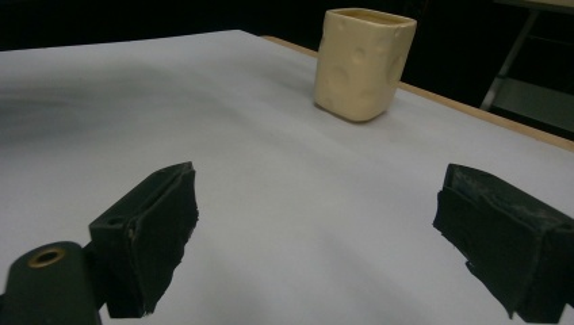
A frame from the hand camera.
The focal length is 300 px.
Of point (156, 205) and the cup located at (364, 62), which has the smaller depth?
Point (156, 205) is in front.

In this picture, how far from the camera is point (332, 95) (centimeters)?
Looks like 34.5 centimeters.

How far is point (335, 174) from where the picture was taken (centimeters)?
I'd estimate 26.6 centimeters.

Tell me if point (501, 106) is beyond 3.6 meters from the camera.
no

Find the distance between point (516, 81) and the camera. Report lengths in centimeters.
Roughly 142.6 centimeters.

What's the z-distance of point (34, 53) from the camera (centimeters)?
Somewhere near 44.4 centimeters.

